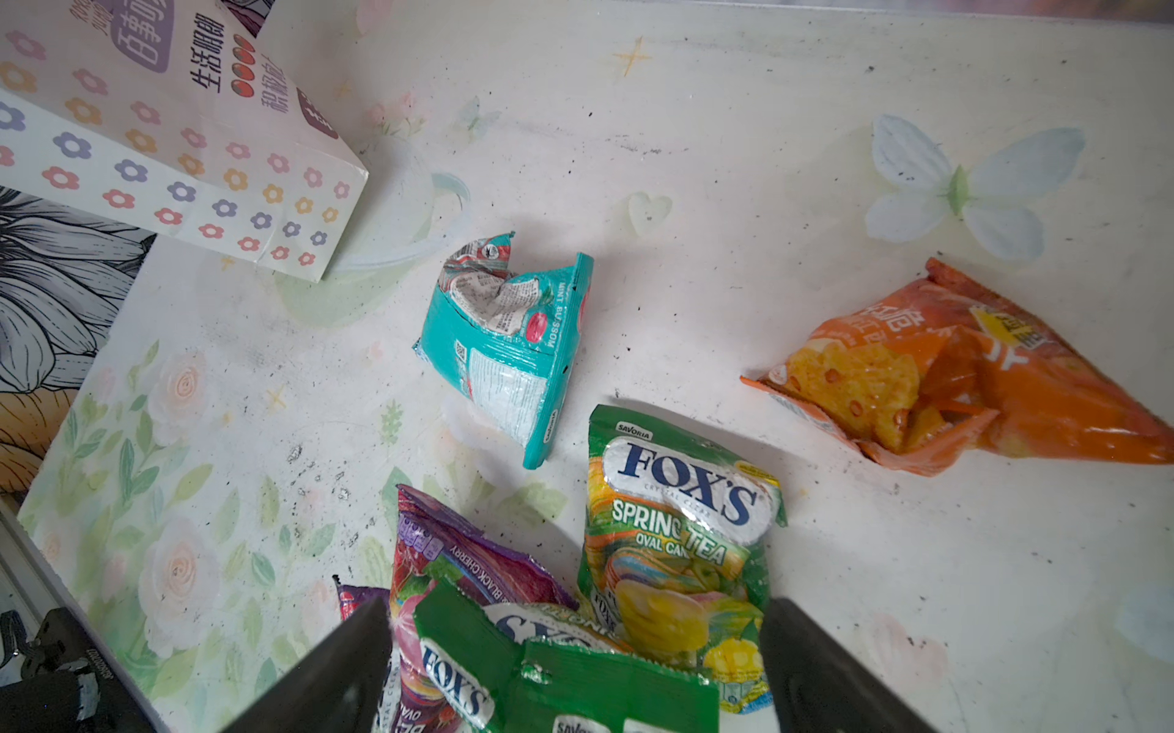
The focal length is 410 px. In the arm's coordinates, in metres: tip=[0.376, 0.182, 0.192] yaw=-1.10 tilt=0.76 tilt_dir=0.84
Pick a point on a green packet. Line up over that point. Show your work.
Green packet: at (540, 685)
Where the gripper would land: (652, 549)
Offset right in the picture ≈ -0.038 m
Offset up in the picture ≈ -0.044 m
Picture right, in the arm's axes = (cos(yaw), sin(yaw)) = (cos(-1.10), sin(-1.10)) = (0.454, -0.891)
Picture up, in the arm's axes = (-sin(yaw), cos(yaw)) = (0.891, 0.454)
Move = offset right × picture right + offset up × picture up = -0.038 × (0.454, -0.891) + (-0.044) × (0.891, 0.454) = (-0.056, 0.014) m
Goal = tip + move = (0.376, 0.182) + (-0.056, 0.014) = (0.320, 0.196) m
Distance to move = √((-0.056)² + 0.014²) = 0.058 m
Already lined up (within 0.02 m)? 0.058 ≥ 0.02, so no
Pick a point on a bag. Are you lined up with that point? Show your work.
Bag: at (156, 126)
Where the gripper would land: (652, 549)
Offset right in the picture ≈ -0.310 m
Offset up in the picture ≈ 0.255 m
Picture right, in the arm's axes = (cos(yaw), sin(yaw)) = (cos(-1.10), sin(-1.10)) = (0.454, -0.891)
Picture up, in the arm's axes = (-sin(yaw), cos(yaw)) = (0.891, 0.454)
Move = offset right × picture right + offset up × picture up = -0.310 × (0.454, -0.891) + 0.255 × (0.891, 0.454) = (0.086, 0.392) m
Goal = tip + move = (0.376, 0.182) + (0.086, 0.392) = (0.462, 0.574) m
Distance to move = √(0.086² + 0.392²) = 0.401 m
Lined up (within 0.02 m)? 0.401 ≥ 0.02, so no
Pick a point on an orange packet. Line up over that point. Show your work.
Orange packet: at (939, 372)
Where the gripper would land: (652, 549)
Offset right in the picture ≈ 0.126 m
Offset up in the picture ≈ 0.073 m
Picture right, in the arm's axes = (cos(yaw), sin(yaw)) = (cos(-1.10), sin(-1.10)) = (0.454, -0.891)
Picture up, in the arm's axes = (-sin(yaw), cos(yaw)) = (0.891, 0.454)
Move = offset right × picture right + offset up × picture up = 0.126 × (0.454, -0.891) + 0.073 × (0.891, 0.454) = (0.122, -0.079) m
Goal = tip + move = (0.376, 0.182) + (0.122, -0.079) = (0.498, 0.103) m
Distance to move = √(0.122² + (-0.079)²) = 0.145 m
Already lined up (within 0.02 m)? 0.145 ≥ 0.02, so no
